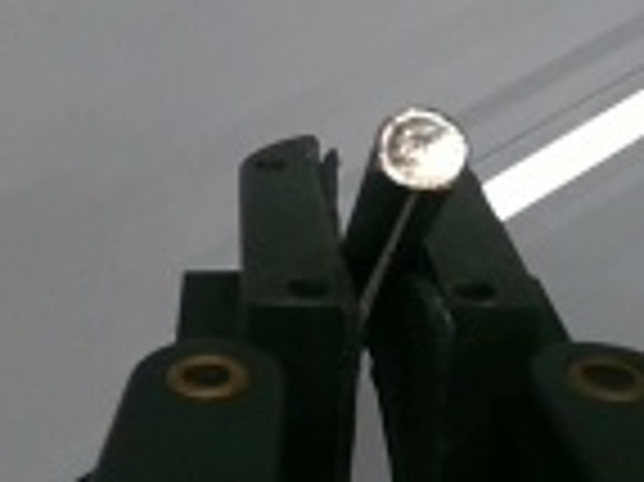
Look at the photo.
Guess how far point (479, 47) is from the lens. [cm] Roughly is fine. 16 cm.
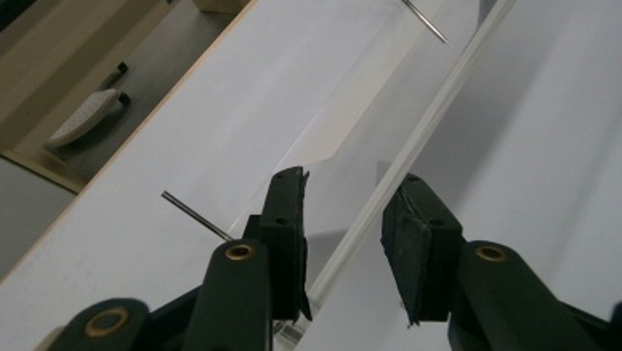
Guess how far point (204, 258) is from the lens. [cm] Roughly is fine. 31 cm.
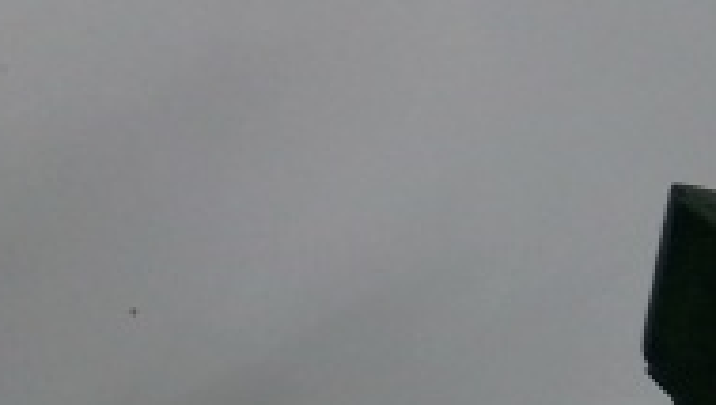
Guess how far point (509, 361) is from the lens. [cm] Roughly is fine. 17 cm.
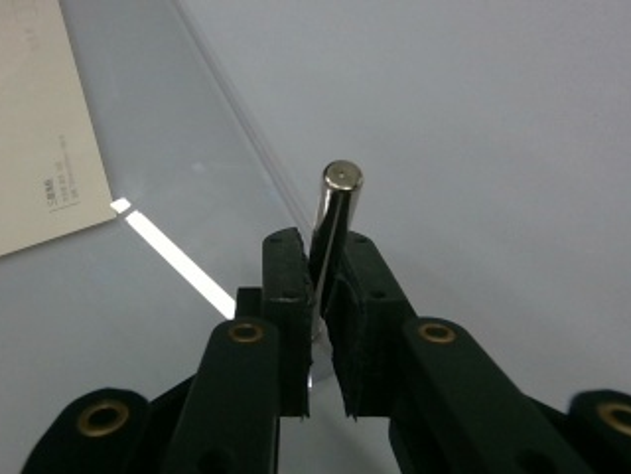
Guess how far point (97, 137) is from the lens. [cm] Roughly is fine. 15 cm.
